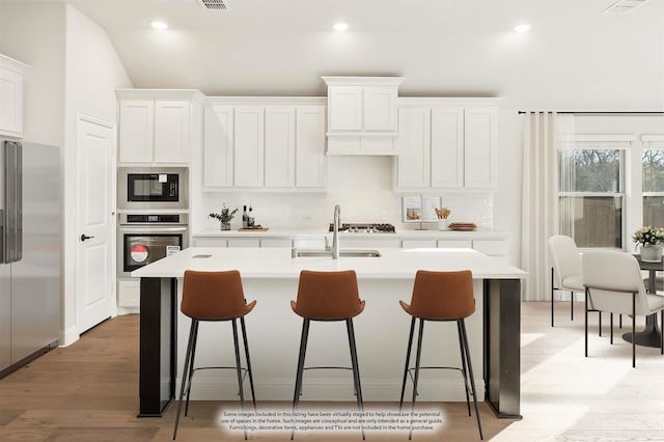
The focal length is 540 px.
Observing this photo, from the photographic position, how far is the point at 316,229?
665 centimetres

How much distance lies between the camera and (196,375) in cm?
362

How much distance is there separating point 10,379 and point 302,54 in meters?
4.12

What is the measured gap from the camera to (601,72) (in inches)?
246

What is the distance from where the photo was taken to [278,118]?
634cm

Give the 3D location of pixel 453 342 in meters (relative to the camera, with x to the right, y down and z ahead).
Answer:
(0.81, 0.81, 3.61)

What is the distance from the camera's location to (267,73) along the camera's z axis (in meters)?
6.24

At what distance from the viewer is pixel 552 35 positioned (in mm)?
5664

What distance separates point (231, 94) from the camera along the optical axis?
260 inches

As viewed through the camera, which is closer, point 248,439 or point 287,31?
point 248,439

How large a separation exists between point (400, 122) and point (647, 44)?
8.99 feet

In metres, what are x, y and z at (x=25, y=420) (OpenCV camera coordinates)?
(-1.83, 1.20, 3.25)

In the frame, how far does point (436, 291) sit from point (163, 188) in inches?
159

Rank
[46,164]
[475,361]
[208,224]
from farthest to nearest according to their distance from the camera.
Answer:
[208,224] → [46,164] → [475,361]

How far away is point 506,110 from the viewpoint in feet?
22.4

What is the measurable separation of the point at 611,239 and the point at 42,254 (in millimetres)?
6578

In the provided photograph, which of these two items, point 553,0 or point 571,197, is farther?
point 571,197

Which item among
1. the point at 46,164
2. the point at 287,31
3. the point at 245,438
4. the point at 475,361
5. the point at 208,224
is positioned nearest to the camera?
the point at 245,438

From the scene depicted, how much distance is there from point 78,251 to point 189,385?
2.56m

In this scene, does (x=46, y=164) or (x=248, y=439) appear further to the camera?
(x=46, y=164)

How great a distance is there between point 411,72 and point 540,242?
8.75 feet

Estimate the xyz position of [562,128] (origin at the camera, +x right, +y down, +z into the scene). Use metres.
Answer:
(2.91, -1.17, 6.83)

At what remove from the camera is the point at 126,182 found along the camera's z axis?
6.14 m
